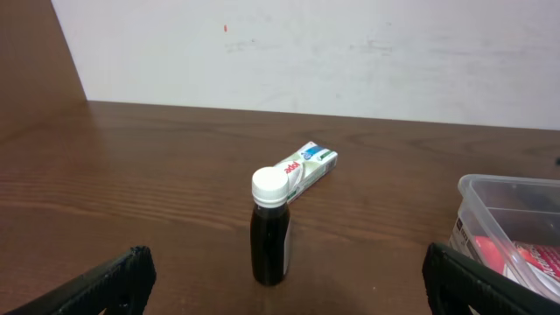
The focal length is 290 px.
the white cap side-to-side offset from the gripper axis - Left by 0.007 meters
the white cap distance along gripper axis - 0.124 meters
lateral gap from the gripper to the dark bottle - Left by 0.008 meters
forward distance from the fingertips along the gripper's axis to the dark bottle - 0.119 meters
